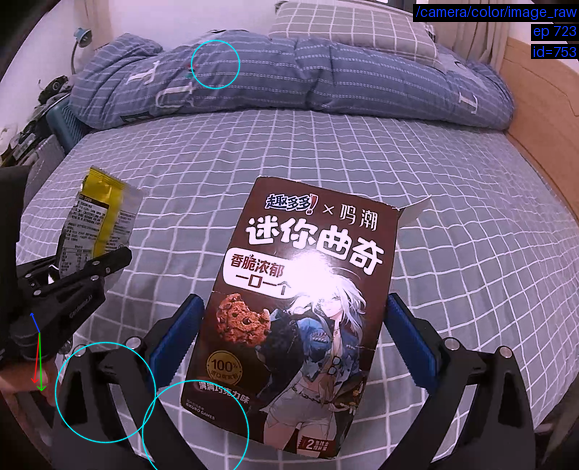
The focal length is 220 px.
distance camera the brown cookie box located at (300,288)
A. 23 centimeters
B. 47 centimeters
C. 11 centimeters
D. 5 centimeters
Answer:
C.
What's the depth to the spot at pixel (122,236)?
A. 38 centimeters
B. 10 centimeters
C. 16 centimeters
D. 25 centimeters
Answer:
C.
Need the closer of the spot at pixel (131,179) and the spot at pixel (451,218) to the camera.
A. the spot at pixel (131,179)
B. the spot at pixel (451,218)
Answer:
B.
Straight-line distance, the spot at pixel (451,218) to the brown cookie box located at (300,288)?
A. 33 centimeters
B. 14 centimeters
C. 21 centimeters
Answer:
A.
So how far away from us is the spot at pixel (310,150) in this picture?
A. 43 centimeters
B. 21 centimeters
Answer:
A.
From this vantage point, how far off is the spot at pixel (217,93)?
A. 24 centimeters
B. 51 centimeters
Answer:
B.
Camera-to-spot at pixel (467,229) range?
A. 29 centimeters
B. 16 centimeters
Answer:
A.
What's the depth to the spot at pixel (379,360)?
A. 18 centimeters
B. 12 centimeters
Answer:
A.
